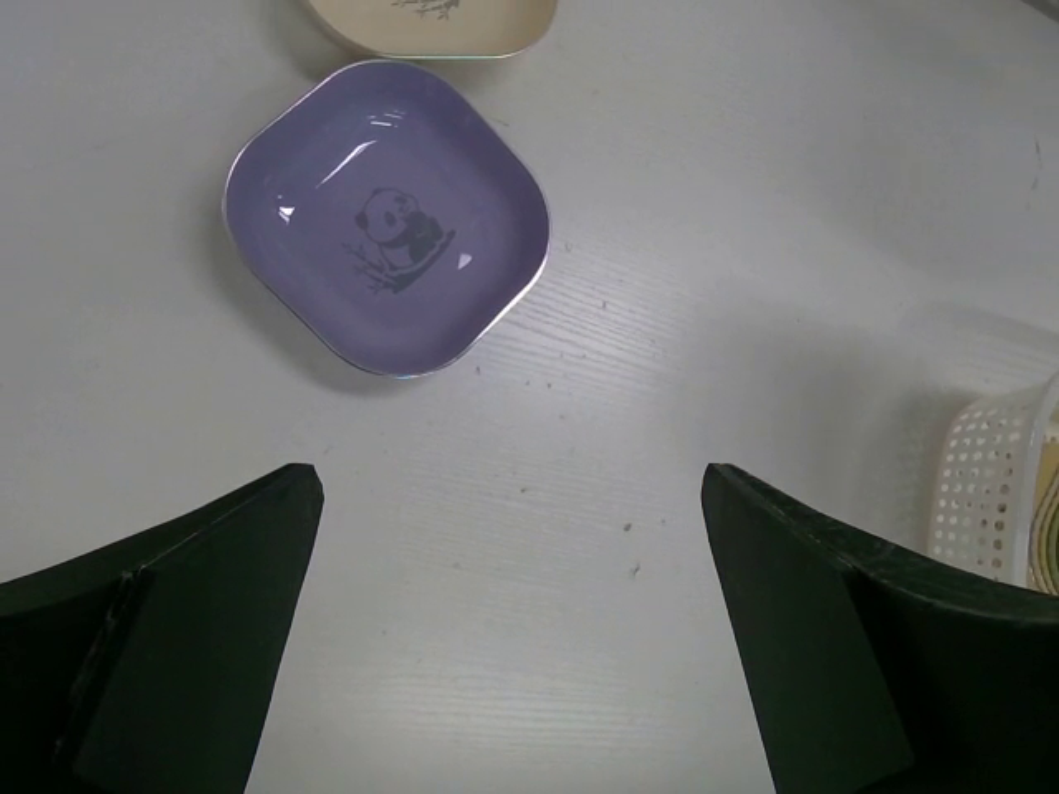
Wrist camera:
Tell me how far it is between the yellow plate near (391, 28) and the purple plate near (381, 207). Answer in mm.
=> 102 millimetres.
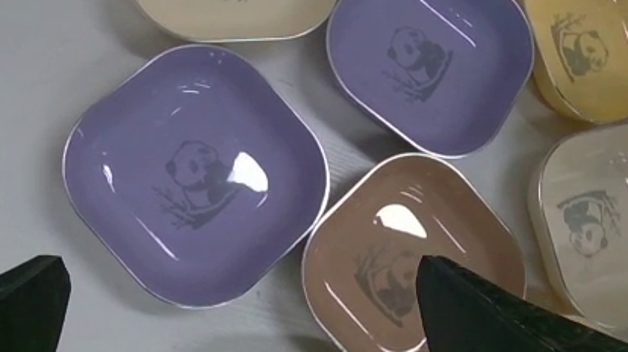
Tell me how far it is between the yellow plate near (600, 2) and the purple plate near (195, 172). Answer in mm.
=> 374 millimetres.
